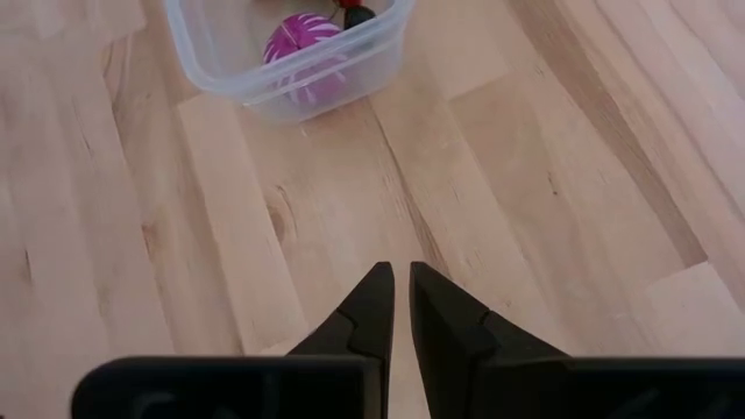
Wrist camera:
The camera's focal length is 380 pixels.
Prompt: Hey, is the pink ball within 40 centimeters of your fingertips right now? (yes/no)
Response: yes

